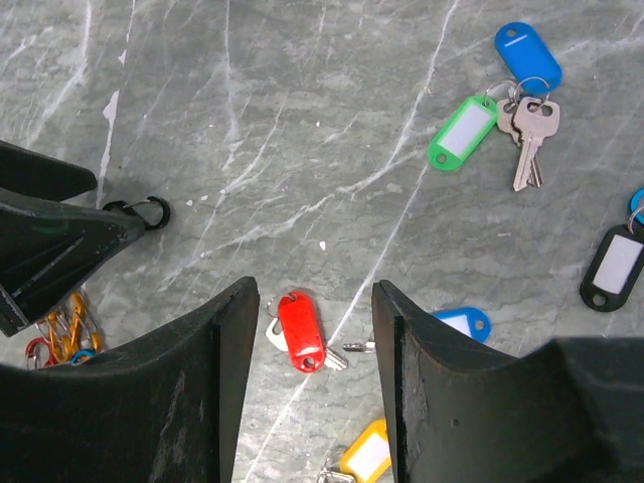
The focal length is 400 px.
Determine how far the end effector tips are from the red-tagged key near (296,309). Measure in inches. 3.6
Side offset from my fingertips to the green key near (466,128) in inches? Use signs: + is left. -3.2
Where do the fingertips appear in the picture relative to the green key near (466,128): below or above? below
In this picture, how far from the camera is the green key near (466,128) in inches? 8.9
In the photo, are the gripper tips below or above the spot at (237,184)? below
